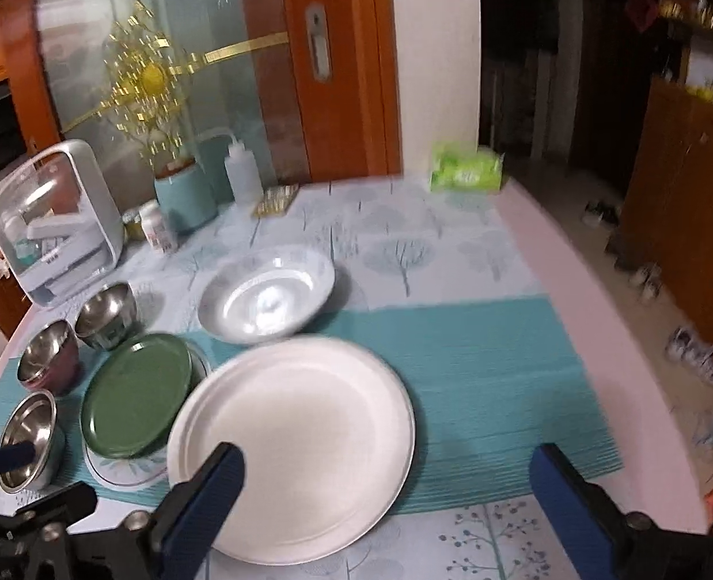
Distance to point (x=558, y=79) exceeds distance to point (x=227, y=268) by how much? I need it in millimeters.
1775 mm

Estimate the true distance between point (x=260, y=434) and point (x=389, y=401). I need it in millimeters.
124 mm

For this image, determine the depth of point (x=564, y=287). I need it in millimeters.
399 mm

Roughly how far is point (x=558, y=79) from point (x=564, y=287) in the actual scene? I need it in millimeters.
2953 mm

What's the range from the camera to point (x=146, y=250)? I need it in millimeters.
633 mm

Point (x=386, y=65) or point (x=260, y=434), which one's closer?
point (x=260, y=434)

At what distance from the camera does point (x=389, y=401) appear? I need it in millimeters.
291 mm

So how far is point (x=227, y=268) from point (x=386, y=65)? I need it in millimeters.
457 mm

